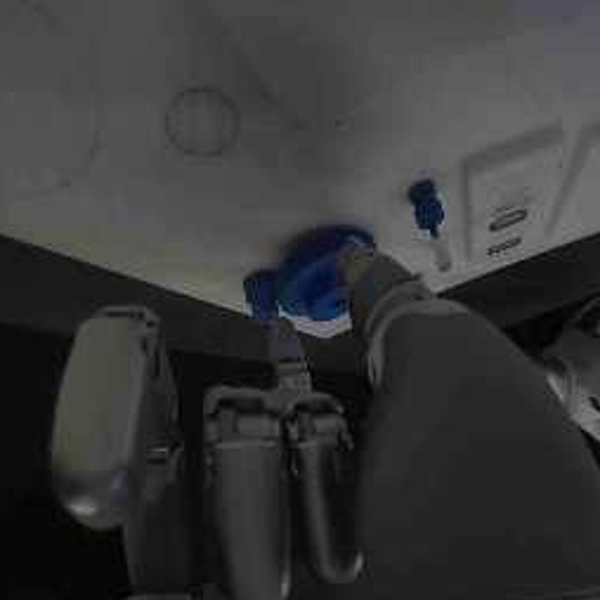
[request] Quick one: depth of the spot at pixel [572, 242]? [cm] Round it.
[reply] roughly 23 centimetres
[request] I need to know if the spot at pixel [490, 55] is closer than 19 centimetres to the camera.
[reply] yes
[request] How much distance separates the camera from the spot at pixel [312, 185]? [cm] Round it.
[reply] roughly 13 centimetres
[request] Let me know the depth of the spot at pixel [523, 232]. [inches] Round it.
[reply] roughly 7 inches
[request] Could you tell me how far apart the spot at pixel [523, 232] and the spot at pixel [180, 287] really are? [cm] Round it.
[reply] roughly 22 centimetres
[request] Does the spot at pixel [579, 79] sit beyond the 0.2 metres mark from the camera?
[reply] no
